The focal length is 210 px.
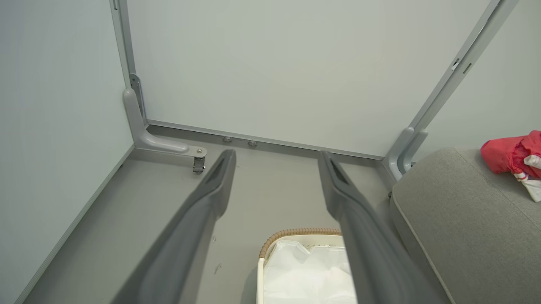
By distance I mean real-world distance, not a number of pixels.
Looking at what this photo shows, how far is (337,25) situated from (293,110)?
284mm

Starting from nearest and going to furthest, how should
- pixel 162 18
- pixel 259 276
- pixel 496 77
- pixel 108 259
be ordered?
1. pixel 259 276
2. pixel 108 259
3. pixel 162 18
4. pixel 496 77

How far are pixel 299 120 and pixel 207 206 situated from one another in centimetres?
71.5

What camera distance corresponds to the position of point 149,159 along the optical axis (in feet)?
2.359

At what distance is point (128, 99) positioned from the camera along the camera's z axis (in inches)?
21.35

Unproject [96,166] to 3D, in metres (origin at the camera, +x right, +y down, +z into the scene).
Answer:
(-0.413, 0.014, 0.471)

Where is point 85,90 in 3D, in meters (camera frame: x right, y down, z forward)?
(-0.378, -0.144, 0.397)

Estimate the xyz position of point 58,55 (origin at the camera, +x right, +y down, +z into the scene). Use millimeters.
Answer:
(-358, -178, 319)

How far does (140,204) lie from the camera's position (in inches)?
23.18

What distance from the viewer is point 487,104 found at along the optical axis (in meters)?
0.727

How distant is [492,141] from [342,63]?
1.437 feet

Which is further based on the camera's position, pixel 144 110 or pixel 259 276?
pixel 144 110

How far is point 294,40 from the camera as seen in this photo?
1.948ft

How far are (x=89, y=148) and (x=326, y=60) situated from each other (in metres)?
0.670

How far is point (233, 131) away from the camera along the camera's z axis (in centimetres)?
78.8

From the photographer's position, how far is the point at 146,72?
63.9 cm

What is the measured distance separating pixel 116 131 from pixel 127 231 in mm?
265

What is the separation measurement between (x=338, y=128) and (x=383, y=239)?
771mm

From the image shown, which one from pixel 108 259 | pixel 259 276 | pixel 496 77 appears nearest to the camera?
pixel 259 276

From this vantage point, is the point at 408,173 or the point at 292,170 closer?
the point at 408,173

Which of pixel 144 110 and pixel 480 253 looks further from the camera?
pixel 144 110

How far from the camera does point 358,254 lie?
68mm

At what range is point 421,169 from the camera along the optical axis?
0.573m
